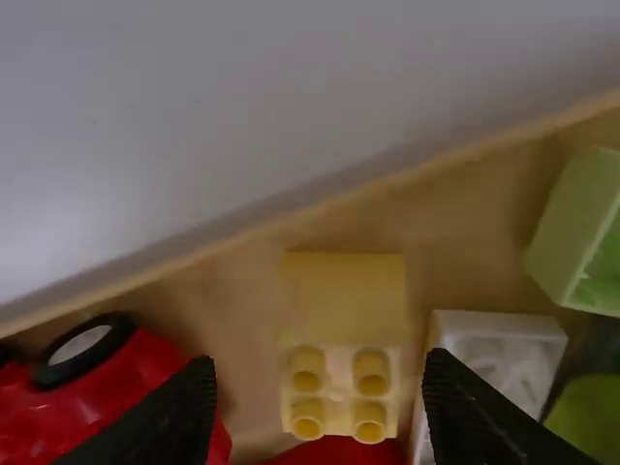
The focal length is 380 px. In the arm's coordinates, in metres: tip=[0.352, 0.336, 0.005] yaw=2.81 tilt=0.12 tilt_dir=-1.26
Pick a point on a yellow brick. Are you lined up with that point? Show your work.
Yellow brick: pixel (344, 301)
Going straight down, the gripper lands at: (321, 361)
Error right in the picture ≈ 0.006 m
Error up in the picture ≈ 0.014 m
Picture right, in the arm's axes = (cos(yaw), sin(yaw)) = (cos(2.81), sin(2.81)) = (-0.946, 0.326)
Picture up, in the arm's axes = (-sin(yaw), cos(yaw)) = (-0.326, -0.946)
Move = error right * picture right + error up * picture up = 0.006 * (-0.946, 0.326) + 0.014 * (-0.326, -0.946) = (-0.010, -0.011) m
New position = tip + move = (0.352, 0.336) + (-0.010, -0.011) = (0.342, 0.325) m
Distance to move = sqrt((-0.010)^2 + (-0.011)^2) = 0.015 m
Lined up (within 0.02 m)? 0.015 < 0.02, so yes
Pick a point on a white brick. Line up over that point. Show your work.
White brick: pixel (499, 359)
Going straight down, the gripper lands at: (321, 361)
Error right in the picture ≈ 0.049 m
Error up in the picture ≈ -0.005 m
Picture right, in the arm's axes = (cos(yaw), sin(yaw)) = (cos(2.81), sin(2.81)) = (-0.946, 0.326)
Picture up, in the arm's axes = (-sin(yaw), cos(yaw)) = (-0.326, -0.946)
Move = error right * picture right + error up * picture up = 0.049 * (-0.946, 0.326) + (-0.005) * (-0.326, -0.946) = (-0.045, 0.021) m
New position = tip + move = (0.352, 0.336) + (-0.045, 0.021) = (0.307, 0.357) m
Distance to move = sqrt((-0.045)^2 + 0.021^2) = 0.050 m
Lined up already (within 0.02 m)? 0.050 >= 0.02, so no
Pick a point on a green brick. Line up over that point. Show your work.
Green brick: pixel (581, 228)
Going straight down, the gripper lands at: (321, 361)
Error right in the picture ≈ 0.057 m
Error up in the picture ≈ 0.038 m
Picture right, in the arm's axes = (cos(yaw), sin(yaw)) = (cos(2.81), sin(2.81)) = (-0.946, 0.326)
Picture up, in the arm's axes = (-sin(yaw), cos(yaw)) = (-0.326, -0.946)
Move = error right * picture right + error up * picture up = 0.057 * (-0.946, 0.326) + 0.038 * (-0.326, -0.946) = (-0.066, -0.017) m
New position = tip + move = (0.352, 0.336) + (-0.066, -0.017) = (0.286, 0.319) m
Distance to move = sqrt((-0.066)^2 + (-0.017)^2) = 0.068 m
Lined up already (within 0.02 m)? 0.068 >= 0.02, so no
